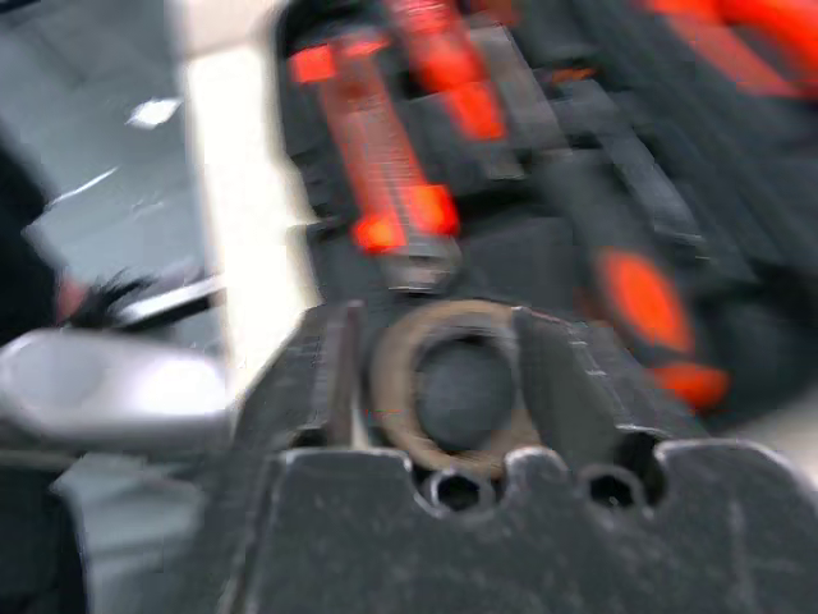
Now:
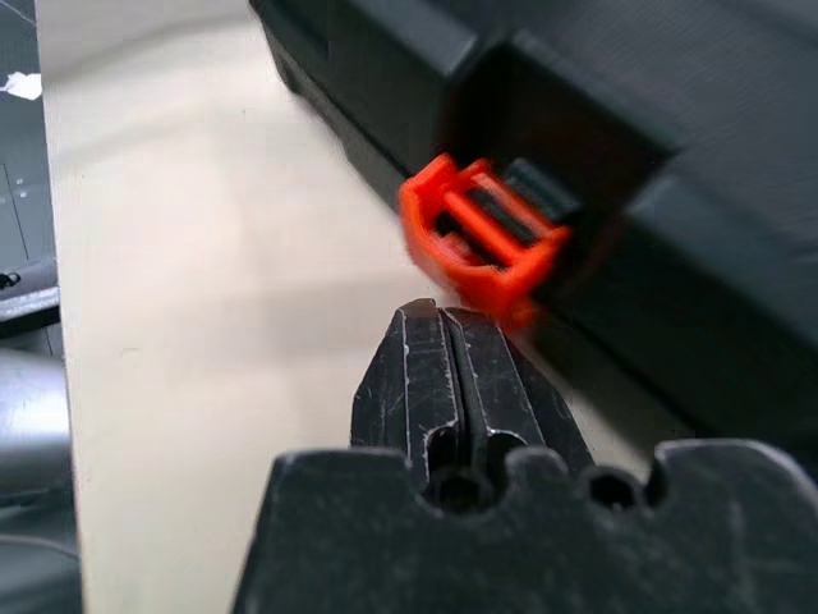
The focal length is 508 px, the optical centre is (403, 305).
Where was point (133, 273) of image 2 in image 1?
[262, 286]
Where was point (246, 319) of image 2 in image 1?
hidden
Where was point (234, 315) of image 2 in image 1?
hidden
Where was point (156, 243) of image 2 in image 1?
[276, 265]
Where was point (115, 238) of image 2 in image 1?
[249, 262]
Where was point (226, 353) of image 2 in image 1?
hidden
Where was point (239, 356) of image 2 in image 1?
hidden
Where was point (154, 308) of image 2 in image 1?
[278, 311]
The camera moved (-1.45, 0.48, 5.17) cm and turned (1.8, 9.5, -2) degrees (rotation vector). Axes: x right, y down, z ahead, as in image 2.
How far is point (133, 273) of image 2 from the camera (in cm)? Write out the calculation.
In image 1: (262, 286)
Lens distortion: small
Without the rotation = (262, 286) rotated by (-1.8, -9.5, 2) degrees = (167, 295)
Parallax in x = 167 - 133 = 34 px
Pixels from centre = 167 - 403 = -236 px
Depth = (focal length * move right - pixels from centre * move ahead) / parallax = (508 * (-1.45) - (-236) * 5.17) / 34 = (-736.6 - (-1220.12)) / 34 = 483.52 / 34 = 14.2 cm
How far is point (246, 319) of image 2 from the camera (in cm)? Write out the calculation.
In image 1: hidden, so can't triangulate
Estimated depth ≈ 12.7 cm
